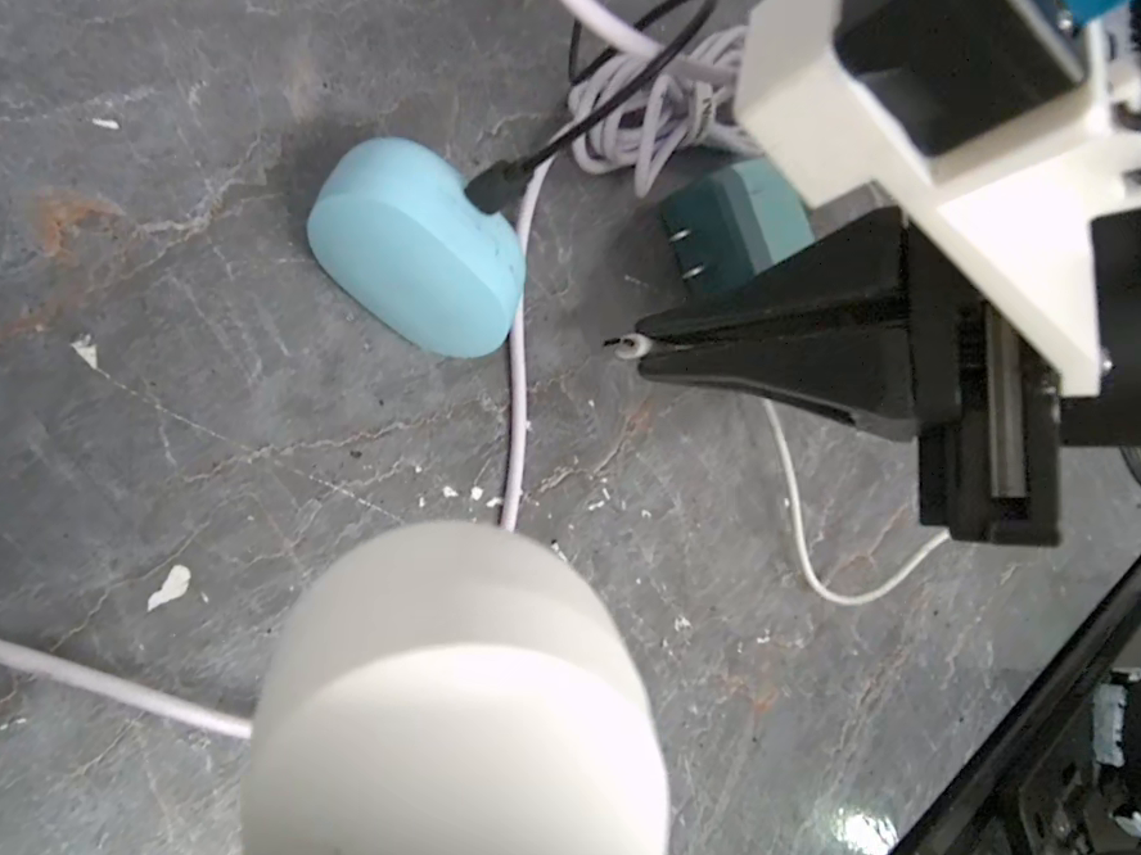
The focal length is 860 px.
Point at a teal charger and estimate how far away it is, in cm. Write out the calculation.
Position in the image: (425, 258)
Edge pixels: (336, 167), (505, 336)
Apparent size = sqrt((505 - 336)^2 + (336 - 167)^2) = 239 px
Actual size ≈ 5.8 cm
Depth = focal length * actual size / apparent size = 860 * 5.8 / 239 = 20.9 cm
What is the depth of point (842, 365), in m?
0.216
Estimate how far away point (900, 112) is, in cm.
15.7
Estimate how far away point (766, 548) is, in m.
0.309
